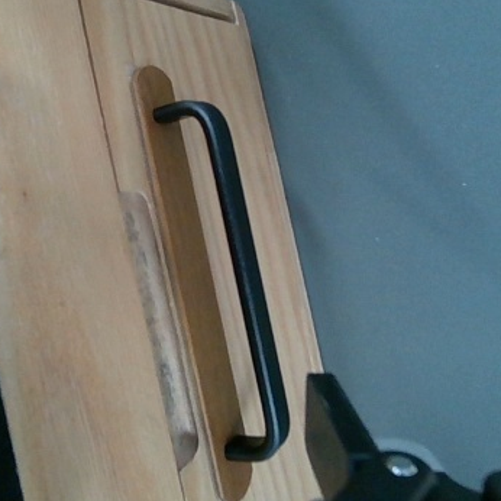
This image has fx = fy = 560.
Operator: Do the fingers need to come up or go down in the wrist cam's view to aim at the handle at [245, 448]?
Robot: Down.
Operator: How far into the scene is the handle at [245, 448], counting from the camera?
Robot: Around 24.4 cm.
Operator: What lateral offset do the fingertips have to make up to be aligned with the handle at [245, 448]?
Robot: Right: 4.2 cm.
